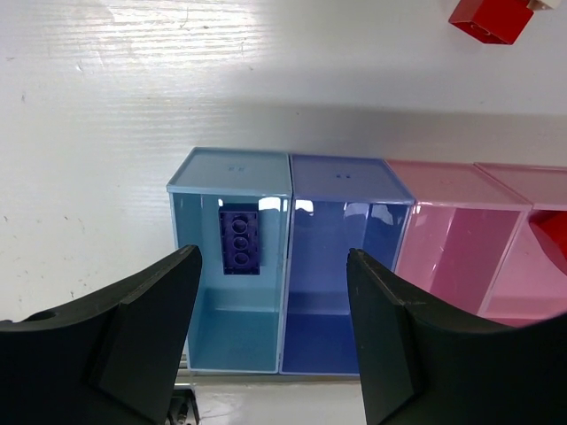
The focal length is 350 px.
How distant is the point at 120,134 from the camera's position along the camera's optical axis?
0.860ft

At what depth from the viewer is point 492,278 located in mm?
245

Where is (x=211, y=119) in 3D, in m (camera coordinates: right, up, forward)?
(-0.054, 0.071, 0.258)

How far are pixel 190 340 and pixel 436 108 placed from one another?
0.26 meters

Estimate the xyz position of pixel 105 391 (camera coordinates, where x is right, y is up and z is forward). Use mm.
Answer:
(-37, -37, 72)

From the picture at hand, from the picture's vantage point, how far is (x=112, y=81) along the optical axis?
0.24 meters

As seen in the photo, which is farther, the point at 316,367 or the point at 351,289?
the point at 316,367

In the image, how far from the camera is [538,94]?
25.2 cm

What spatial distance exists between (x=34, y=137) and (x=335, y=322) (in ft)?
0.98

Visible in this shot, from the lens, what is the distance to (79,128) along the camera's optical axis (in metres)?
0.26

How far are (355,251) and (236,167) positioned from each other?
0.13 meters

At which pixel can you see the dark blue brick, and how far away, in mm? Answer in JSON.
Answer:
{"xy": [240, 239], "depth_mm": 294}

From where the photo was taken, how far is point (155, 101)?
0.25 m

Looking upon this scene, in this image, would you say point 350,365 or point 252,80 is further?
point 350,365

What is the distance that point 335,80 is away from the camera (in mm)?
246

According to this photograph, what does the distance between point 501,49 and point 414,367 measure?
253mm

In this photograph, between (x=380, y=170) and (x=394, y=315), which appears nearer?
(x=394, y=315)

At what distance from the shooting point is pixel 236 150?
27.0cm
